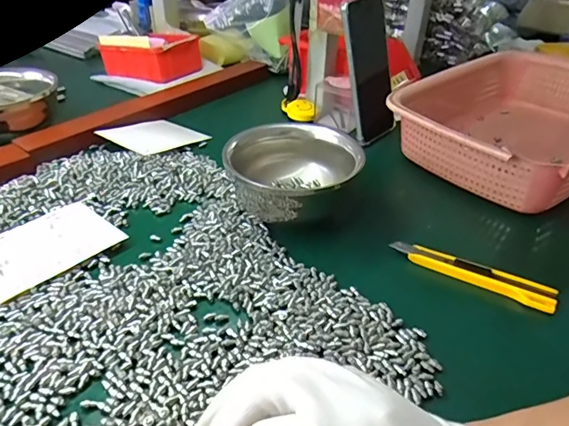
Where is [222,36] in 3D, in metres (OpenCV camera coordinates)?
(-0.102, -0.291, 0.742)

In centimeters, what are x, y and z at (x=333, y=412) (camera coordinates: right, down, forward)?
(1.7, 7.0, 15.7)

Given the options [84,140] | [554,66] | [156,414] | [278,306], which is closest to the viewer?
[156,414]

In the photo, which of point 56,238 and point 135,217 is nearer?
point 56,238

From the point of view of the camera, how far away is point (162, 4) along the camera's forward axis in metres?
0.739

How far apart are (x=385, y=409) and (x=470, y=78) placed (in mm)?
606

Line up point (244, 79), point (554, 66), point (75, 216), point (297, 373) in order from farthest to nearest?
1. point (244, 79)
2. point (554, 66)
3. point (75, 216)
4. point (297, 373)

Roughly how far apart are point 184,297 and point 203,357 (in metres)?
0.058

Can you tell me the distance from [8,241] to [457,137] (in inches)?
16.41

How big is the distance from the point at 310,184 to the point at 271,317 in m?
0.170

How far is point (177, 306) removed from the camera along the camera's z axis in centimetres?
33.6

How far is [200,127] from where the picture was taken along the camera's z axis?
799 mm

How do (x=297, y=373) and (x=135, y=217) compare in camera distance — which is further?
(x=135, y=217)

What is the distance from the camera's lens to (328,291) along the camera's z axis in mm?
352

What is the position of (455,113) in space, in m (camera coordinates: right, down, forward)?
(0.264, -0.154, 0.694)

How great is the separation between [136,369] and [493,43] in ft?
3.060

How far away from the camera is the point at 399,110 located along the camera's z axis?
478mm

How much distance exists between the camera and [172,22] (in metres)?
0.752

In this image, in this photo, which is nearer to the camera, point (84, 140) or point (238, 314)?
point (238, 314)

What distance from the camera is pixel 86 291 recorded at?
13.69 inches

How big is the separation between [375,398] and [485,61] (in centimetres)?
60.2

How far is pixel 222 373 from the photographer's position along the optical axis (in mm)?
291

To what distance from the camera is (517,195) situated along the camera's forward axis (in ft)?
1.399
